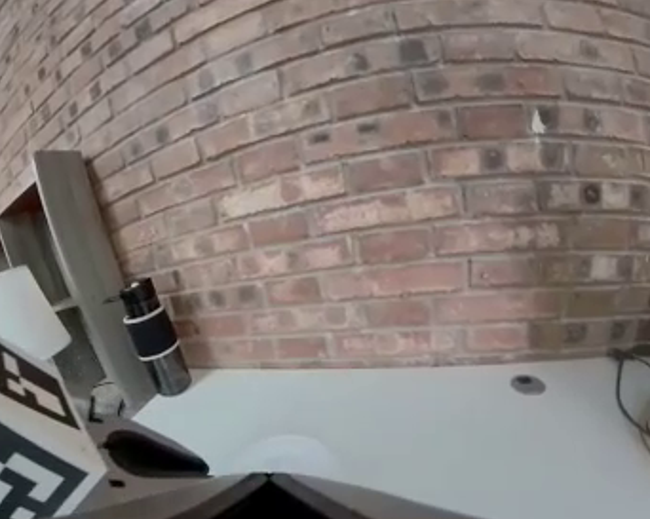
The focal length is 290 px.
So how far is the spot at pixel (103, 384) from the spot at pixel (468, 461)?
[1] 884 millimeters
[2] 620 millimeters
1
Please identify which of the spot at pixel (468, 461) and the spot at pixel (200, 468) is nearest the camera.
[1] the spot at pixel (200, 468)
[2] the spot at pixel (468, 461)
1
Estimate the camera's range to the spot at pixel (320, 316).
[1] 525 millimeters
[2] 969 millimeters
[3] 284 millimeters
1
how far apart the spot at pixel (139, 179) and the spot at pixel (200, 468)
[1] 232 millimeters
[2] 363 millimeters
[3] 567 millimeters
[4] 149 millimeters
3
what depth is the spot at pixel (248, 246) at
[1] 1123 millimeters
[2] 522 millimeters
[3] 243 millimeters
2
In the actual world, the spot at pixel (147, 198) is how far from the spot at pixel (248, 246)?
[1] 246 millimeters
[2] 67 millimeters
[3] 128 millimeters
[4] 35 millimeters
1
